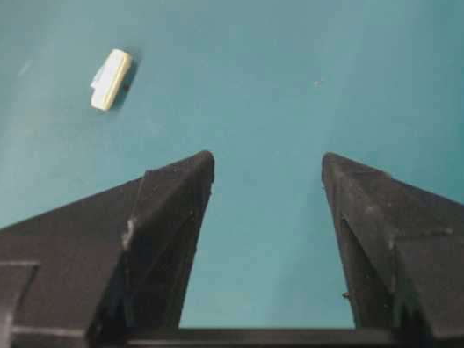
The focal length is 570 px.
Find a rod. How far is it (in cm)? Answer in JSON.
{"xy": [111, 79], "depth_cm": 21.9}
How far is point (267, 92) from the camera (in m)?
0.236
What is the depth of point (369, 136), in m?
0.243
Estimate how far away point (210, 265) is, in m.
0.232
